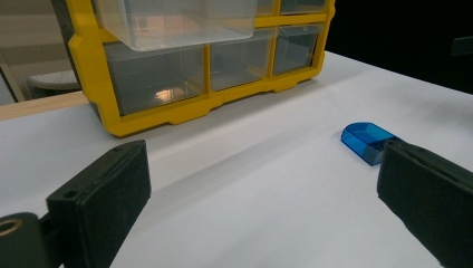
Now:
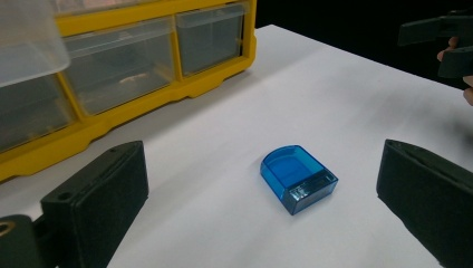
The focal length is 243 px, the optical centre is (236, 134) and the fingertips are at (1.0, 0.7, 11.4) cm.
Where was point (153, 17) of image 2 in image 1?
[264, 26]
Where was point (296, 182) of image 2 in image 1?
[374, 141]
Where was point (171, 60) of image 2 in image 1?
[266, 60]
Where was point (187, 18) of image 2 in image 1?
[285, 30]
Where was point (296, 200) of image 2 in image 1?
[376, 151]
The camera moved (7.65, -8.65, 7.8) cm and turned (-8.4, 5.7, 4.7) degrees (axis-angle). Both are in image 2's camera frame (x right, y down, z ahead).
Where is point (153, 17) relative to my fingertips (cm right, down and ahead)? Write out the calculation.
Same point in image 1: (264, 26)
Lens distortion: small
Without the rotation = (264, 26) rotated by (8.4, -5.7, -4.7) degrees = (230, -20)
Disparity in x = 230 - 153 = 77 px
Pixels from centre = 230 - 236 = -6 px
Depth = (focal length · move right - pixels from centre · move ahead) / disparity = (243 · 7.65 - (-6) · 7.8) / 77 = (1858.95 - (-46.8)) / 77 = 1905.75 / 77 = 24.8 cm
Right of the camera = (x - centre x) · depth / focal length = (153 - 236) · 24.8 / 243 = -8.5 cm
Down from the camera = (y - centre y) · depth / focal length = (17 - 134) · 24.8 / 243 = -11.9 cm
Offset = (right, down, depth) - fingertips = (-8.5, -11.9, 24.8) - (1.0, 0.7, 11.4) = (-9.5, -12.6, 13.4) cm
If I closed now, would that point be between the fingertips? no
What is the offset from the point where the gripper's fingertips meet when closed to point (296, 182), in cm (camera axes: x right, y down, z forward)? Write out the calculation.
Same point in image 1: (374, 141)
Lens distortion: small
Without the rotation = (374, 141) rotated by (8.4, -5.7, -4.7) degrees = (343, 96)
Disparity in y = 96 - 182 = -86 px
Pixels from centre = 96 - 134 = -38 px
Depth = (focal length · move down - pixels from centre · move ahead) / disparity = (243 · (-8.65) - (-38) · 7.8) / (-86) = (-2101.95 - (-296.4)) / (-86) = -1805.55 / (-86) = 21.0 cm
Right of the camera = (x - centre x) · depth / focal length = (296 - 236) · 21.0 / 243 = 5.2 cm
Down from the camera = (y - centre y) · depth / focal length = (182 - 134) · 21.0 / 243 = 4.1 cm
Offset = (right, down, depth) - fingertips = (5.2, 4.1, 21.0) - (1.0, 0.7, 11.4) = (4.2, 3.4, 9.6) cm
If I closed now, would that point be between the fingertips? no
